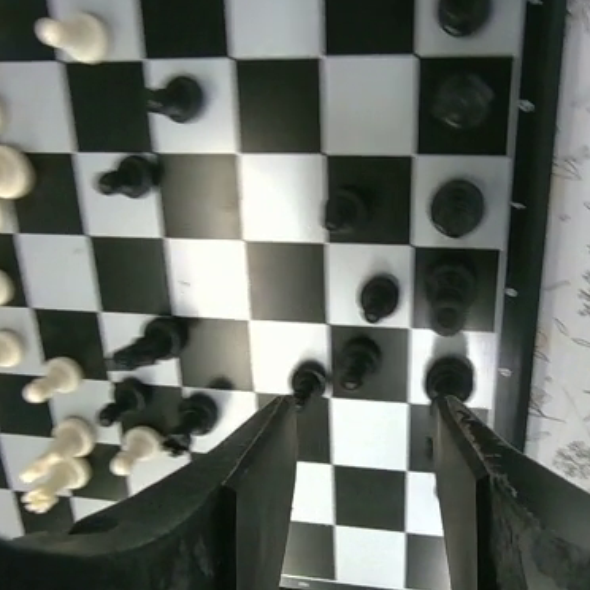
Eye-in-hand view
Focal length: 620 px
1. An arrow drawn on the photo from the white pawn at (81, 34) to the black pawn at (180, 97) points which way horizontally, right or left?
right
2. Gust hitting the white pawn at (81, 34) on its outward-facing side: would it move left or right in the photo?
right
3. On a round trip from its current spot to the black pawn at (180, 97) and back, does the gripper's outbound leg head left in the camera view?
yes
